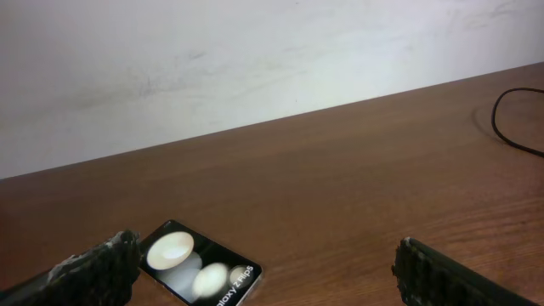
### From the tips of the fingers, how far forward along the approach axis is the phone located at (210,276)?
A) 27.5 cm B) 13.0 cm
B) 13.0 cm

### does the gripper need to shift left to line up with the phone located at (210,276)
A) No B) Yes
B) Yes

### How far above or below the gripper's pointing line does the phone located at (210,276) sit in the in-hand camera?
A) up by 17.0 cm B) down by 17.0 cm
B) down by 17.0 cm

